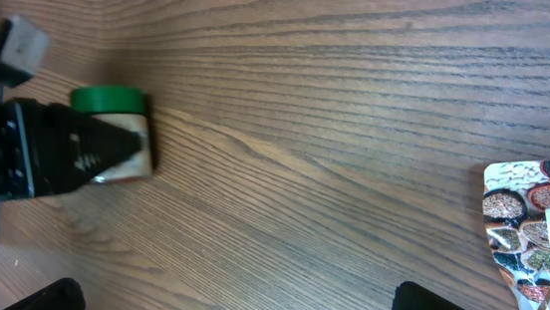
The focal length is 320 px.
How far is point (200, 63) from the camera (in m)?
0.291
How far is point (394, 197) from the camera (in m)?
0.222
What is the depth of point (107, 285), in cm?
39.2
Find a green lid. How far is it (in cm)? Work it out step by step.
Location: (96, 99)
Opposite edges: (71, 99), (144, 99)
Span in the image = 144 - 71 = 73 px
Real span ≈ 6.5 cm
Distance from the camera = focal length · real span / span in the image = 320 · 6.5 / 73 = 28.5 cm
